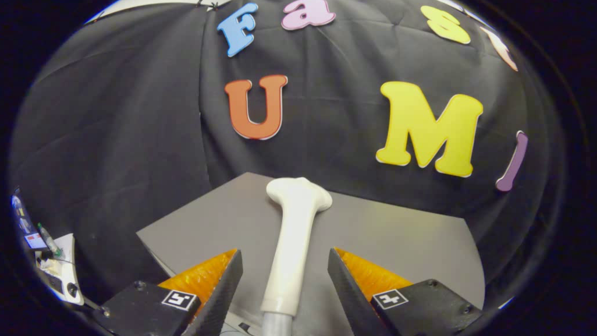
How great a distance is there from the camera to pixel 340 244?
0.232 meters

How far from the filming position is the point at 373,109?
53.5 centimetres

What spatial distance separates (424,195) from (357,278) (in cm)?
60.7

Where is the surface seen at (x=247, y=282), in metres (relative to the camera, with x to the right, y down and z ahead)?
(-0.053, 0.139, 0.157)

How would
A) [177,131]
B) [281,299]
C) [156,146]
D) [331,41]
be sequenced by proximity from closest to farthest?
[281,299], [331,41], [156,146], [177,131]

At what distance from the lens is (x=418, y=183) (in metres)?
0.545

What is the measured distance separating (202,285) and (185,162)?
893 millimetres

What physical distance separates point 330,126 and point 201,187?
74.6cm

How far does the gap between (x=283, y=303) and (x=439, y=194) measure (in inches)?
25.53

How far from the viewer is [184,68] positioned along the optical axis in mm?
666

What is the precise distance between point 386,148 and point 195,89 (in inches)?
35.96

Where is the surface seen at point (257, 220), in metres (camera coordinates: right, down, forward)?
(-0.063, 0.093, 0.273)

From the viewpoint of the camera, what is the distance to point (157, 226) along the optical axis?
22.5 centimetres

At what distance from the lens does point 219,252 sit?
0.648ft

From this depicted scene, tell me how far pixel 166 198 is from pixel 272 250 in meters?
0.795

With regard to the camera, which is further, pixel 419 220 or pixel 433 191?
pixel 433 191

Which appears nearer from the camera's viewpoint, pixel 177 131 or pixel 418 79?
pixel 418 79

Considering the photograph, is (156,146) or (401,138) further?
(156,146)

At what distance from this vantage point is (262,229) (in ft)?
0.828

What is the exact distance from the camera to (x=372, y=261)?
0.197 metres

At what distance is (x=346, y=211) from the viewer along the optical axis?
31.8cm

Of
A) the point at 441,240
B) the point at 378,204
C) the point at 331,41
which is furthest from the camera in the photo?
the point at 331,41

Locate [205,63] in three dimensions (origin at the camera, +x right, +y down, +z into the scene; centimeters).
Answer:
(-46.4, -62.6, 72.3)
